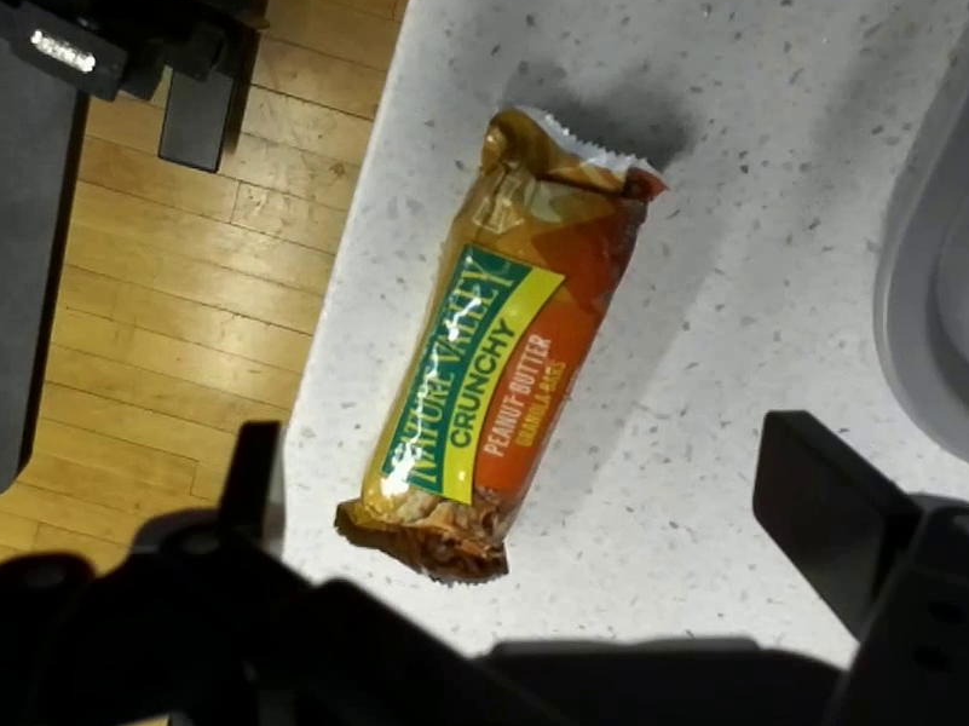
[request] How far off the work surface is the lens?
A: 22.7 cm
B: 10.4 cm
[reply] A
